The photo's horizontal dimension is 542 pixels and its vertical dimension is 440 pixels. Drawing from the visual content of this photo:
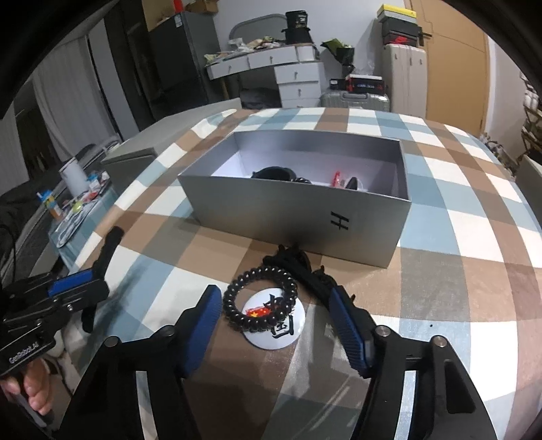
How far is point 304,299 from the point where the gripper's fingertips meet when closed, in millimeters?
22

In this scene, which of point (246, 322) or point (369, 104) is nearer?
point (246, 322)

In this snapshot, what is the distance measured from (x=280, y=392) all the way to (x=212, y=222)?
0.158 meters

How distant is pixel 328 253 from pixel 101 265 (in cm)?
17.8

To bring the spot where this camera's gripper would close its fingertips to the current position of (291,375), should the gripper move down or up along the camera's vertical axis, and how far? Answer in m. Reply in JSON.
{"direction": "down", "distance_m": 0.047}

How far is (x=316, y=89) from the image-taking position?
1.295 metres

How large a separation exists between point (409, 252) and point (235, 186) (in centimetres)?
14.7

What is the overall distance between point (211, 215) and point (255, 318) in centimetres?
10.7

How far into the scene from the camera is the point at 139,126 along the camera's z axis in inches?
80.81

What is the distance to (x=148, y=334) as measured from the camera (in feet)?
0.436

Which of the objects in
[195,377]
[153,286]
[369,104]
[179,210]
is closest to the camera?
[195,377]

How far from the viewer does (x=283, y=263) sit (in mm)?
149

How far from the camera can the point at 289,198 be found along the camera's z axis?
0.436 ft

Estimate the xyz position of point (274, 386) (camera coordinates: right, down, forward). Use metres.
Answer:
(-0.001, 0.090, 0.101)

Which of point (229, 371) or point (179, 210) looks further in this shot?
point (179, 210)

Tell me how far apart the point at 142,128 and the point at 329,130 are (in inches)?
110.64

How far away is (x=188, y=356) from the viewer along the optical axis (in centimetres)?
6.3

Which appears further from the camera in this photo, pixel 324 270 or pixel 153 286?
pixel 153 286

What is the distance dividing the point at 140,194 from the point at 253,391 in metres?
0.352

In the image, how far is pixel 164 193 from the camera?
28.5 cm

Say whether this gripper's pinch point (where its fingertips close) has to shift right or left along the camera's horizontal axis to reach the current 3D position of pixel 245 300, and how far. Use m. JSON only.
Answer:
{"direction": "left", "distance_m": 0.023}

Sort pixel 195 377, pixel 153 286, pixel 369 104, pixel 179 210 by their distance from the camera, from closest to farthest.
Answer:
pixel 195 377, pixel 153 286, pixel 179 210, pixel 369 104

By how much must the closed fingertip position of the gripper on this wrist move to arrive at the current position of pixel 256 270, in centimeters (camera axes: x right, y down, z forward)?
(-1.5, -1.0, 2.3)

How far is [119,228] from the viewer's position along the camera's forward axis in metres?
0.122

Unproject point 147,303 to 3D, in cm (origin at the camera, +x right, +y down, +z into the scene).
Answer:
(-11.6, 6.1, 15.5)

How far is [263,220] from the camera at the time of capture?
0.530 ft

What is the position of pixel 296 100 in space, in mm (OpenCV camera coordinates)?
(158, -1081, 1419)
